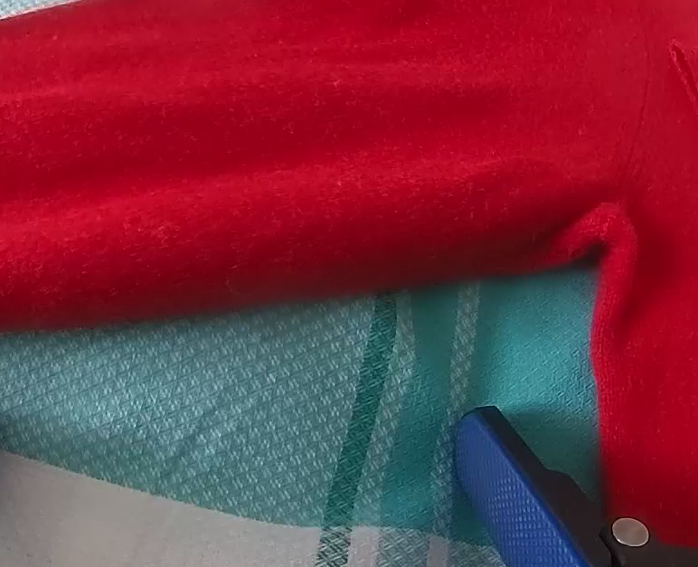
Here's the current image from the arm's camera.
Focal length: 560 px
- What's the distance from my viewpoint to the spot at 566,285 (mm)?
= 118
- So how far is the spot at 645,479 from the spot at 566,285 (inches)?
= 1.8
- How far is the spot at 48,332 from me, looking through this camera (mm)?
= 94
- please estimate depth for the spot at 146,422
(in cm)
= 8.7
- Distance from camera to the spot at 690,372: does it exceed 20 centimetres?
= no
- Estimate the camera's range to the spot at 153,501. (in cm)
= 8.3
